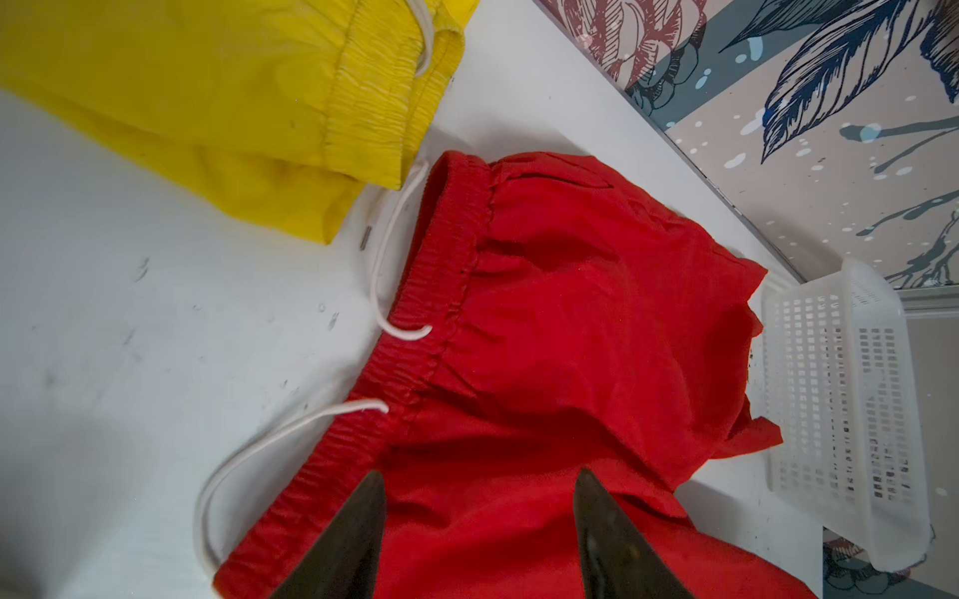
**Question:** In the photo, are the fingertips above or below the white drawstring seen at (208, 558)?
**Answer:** Above.

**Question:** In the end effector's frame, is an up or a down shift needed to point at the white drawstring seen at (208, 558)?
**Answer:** Down.

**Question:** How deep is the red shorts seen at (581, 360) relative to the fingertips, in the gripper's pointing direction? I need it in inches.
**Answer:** About 6.8 in.

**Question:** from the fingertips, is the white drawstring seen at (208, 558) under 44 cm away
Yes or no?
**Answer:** Yes.

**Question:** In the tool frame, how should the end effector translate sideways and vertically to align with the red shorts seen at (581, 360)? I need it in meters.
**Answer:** Right: 0.093 m, down: 0.092 m.

